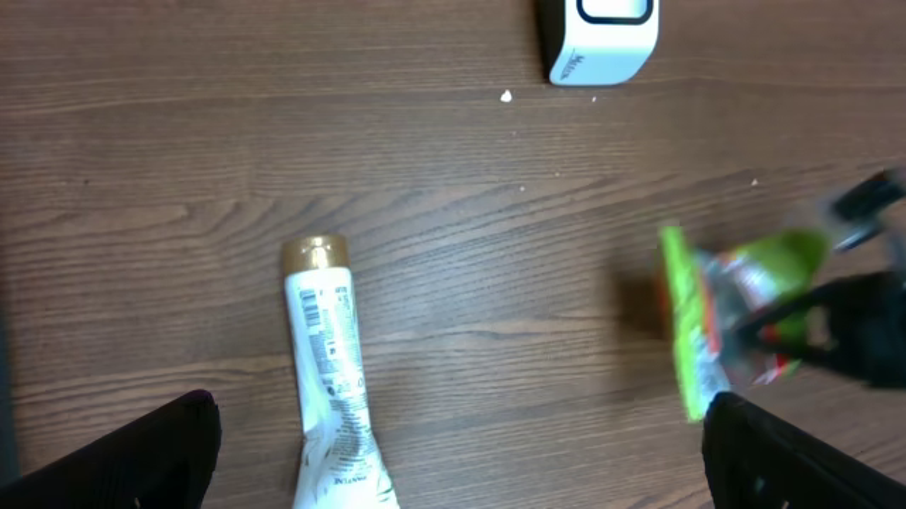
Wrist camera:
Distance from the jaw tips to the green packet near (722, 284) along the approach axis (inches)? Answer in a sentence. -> The gripper's remaining advance to be level with the green packet near (722, 284) is 9.4 in.
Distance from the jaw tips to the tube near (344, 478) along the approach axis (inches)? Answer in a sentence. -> The gripper's remaining advance to be level with the tube near (344, 478) is 5.4 in.
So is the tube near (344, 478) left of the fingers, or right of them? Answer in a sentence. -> To center on the tube near (344, 478), the arm must translate left.
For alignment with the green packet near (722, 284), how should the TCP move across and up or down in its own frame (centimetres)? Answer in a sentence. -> Move the gripper 20.7 cm to the right and 10.3 cm down.
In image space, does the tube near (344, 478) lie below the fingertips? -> Yes.
